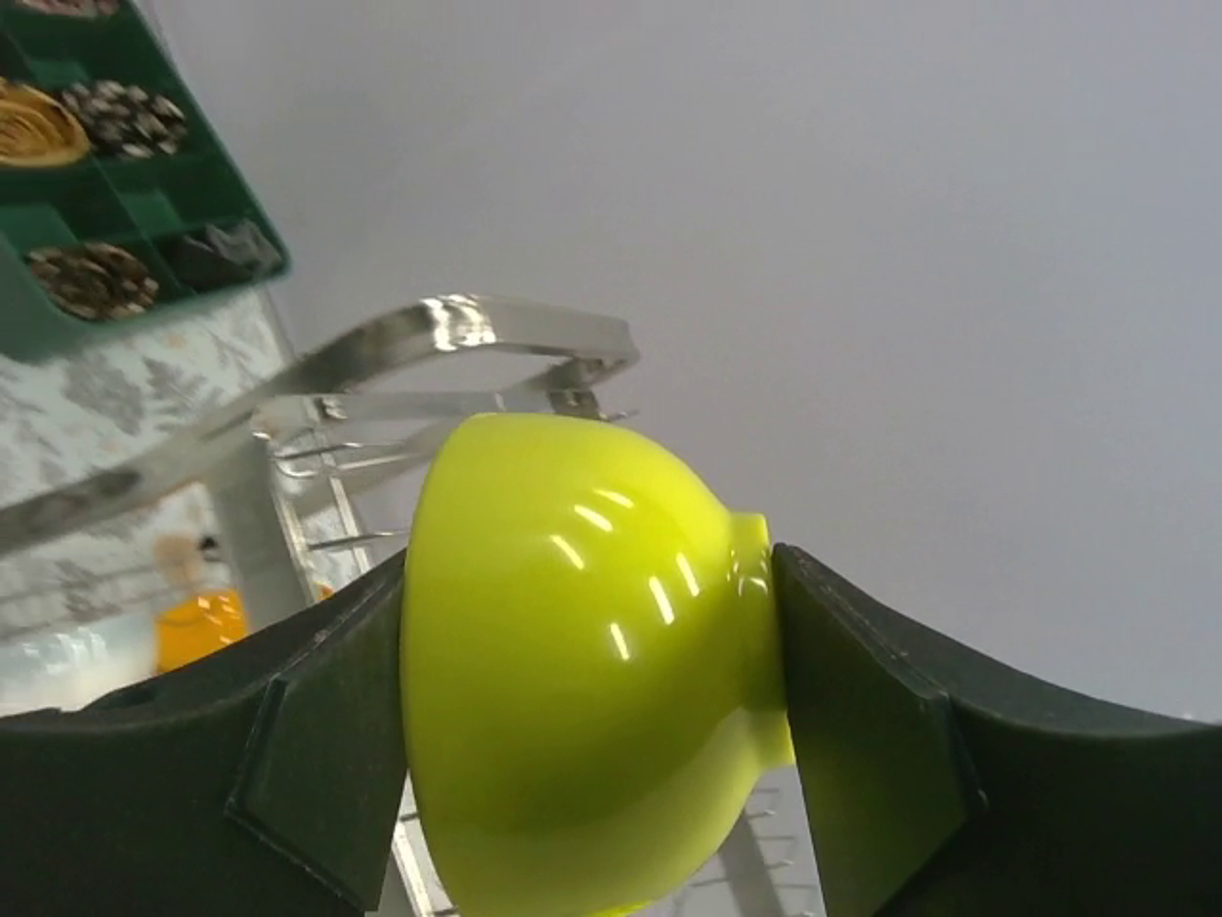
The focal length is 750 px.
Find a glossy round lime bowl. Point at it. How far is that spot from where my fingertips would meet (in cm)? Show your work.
Where the fingertips would meet: at (604, 563), depth ≈ 14.9 cm
Glossy round lime bowl: at (596, 705), depth ≈ 12.1 cm
Ahead = object depth - fingertip depth = 12.1 - 14.9 = -2.8 cm
Right of the fingertips ≈ -0.1 cm
Down from the fingertips ≈ 1.9 cm
Distance = √(ahead² + right² + down²) = √((-2.8)² + (-0.1)² + 1.9²) = 3.4 cm
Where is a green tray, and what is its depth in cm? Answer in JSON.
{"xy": [65, 46], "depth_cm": 59.5}
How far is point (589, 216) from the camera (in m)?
0.64
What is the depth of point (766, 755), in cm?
14.0
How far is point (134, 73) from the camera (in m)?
0.62
